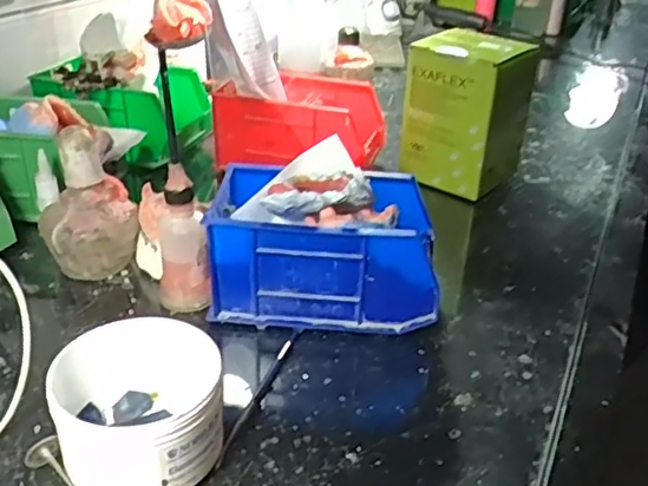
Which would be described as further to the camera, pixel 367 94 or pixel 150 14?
pixel 150 14

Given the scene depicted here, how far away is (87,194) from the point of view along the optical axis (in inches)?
21.47

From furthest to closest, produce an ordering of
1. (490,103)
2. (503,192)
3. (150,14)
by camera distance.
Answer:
1. (150,14)
2. (503,192)
3. (490,103)

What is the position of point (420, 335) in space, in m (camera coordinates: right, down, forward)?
(0.073, 0.069, 0.516)

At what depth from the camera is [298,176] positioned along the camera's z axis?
549 millimetres

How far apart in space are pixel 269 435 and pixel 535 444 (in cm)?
16.3

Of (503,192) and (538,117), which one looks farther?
(538,117)

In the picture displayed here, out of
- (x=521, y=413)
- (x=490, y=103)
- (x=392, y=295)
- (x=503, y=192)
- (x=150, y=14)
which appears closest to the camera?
(x=521, y=413)

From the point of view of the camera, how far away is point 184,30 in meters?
0.840

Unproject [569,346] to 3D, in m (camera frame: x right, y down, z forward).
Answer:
(0.183, 0.077, 0.514)

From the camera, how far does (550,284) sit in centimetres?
58.1

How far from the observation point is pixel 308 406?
1.464ft

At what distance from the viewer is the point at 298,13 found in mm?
1023

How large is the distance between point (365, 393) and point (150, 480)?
15.4 cm

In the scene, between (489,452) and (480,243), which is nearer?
(489,452)

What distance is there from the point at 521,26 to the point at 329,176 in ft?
3.679

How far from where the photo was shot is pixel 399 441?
16.60 inches

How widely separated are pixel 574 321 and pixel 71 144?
40.9 cm

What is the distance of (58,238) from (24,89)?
304mm

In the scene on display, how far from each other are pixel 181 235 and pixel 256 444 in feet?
0.549

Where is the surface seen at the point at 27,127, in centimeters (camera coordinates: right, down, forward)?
(-26.3, -10.2, 60.9)

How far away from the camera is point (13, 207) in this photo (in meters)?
0.631

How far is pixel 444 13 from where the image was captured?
1423 millimetres
